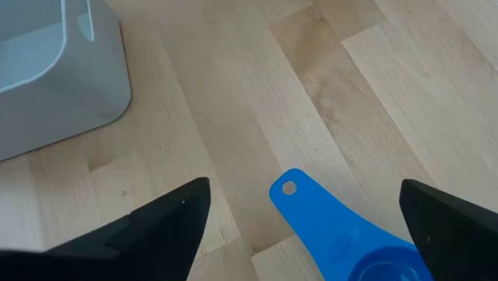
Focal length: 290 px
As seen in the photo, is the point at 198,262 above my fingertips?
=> No
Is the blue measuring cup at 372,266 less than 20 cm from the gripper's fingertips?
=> Yes
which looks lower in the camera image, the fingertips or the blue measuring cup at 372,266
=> The blue measuring cup at 372,266
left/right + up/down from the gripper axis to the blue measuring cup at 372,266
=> 4.6 cm right / 8.3 cm down
